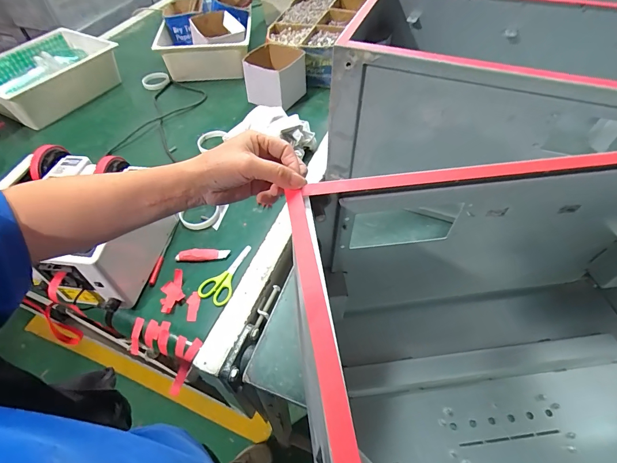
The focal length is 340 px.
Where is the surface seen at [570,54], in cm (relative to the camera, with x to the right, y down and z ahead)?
(50.4, -34.4, 68.3)

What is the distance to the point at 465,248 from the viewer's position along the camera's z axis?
1.548ft

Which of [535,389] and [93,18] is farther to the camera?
[93,18]

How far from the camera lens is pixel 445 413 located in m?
0.500

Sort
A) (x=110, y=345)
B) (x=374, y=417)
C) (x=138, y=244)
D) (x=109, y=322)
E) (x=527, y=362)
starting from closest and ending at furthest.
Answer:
1. (x=374, y=417)
2. (x=527, y=362)
3. (x=109, y=322)
4. (x=138, y=244)
5. (x=110, y=345)

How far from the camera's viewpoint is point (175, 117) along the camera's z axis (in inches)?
36.28

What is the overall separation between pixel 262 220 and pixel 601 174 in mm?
529

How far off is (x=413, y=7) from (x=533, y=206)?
1.811 ft

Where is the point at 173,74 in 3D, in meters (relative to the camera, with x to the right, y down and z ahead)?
(-0.433, -0.498, 1.057)

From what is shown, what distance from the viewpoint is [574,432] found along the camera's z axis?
1.616 ft

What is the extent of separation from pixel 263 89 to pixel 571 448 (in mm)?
995

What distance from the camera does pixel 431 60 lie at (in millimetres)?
509

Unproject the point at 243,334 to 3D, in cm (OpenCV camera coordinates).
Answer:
(-10.6, 16.5, 55.2)

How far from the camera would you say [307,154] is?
0.828 meters

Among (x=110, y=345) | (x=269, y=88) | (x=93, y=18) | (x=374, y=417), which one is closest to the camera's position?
(x=374, y=417)

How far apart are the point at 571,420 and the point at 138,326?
67.5 cm

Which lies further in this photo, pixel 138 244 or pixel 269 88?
pixel 269 88

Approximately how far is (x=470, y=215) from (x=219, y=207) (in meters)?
0.499

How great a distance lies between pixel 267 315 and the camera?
59.0 cm

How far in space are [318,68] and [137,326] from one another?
835mm

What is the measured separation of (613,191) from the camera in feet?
1.347

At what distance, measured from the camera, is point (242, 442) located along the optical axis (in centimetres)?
111.6

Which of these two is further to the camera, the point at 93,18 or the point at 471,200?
the point at 93,18
